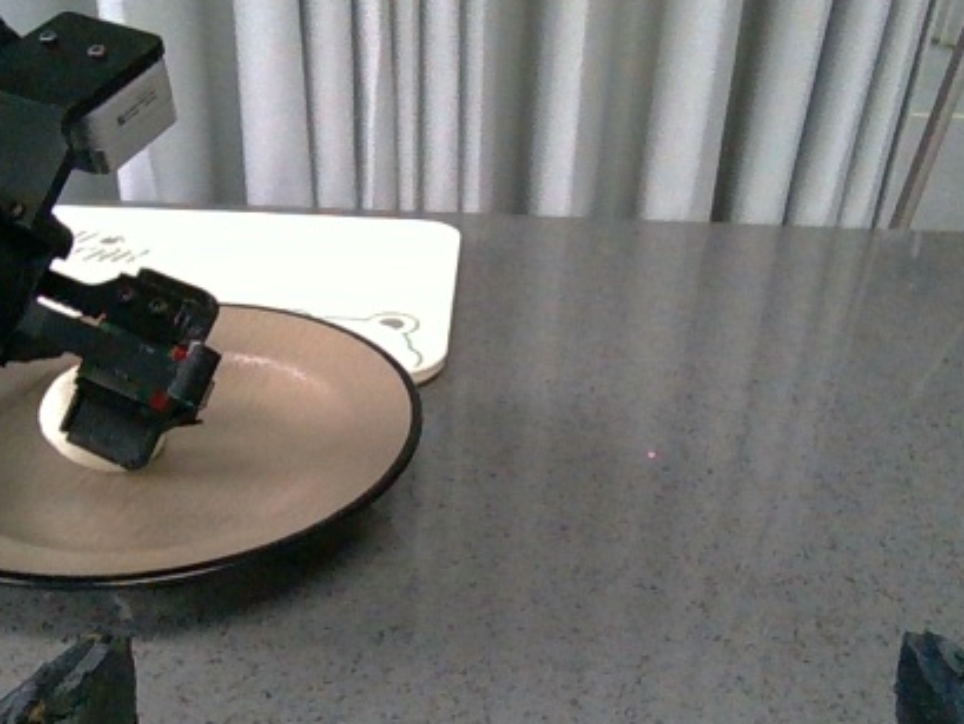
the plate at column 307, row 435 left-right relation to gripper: left
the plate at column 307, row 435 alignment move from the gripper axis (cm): 6 to the left, then 13 down
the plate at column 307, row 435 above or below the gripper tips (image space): above
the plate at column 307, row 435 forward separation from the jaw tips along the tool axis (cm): 29
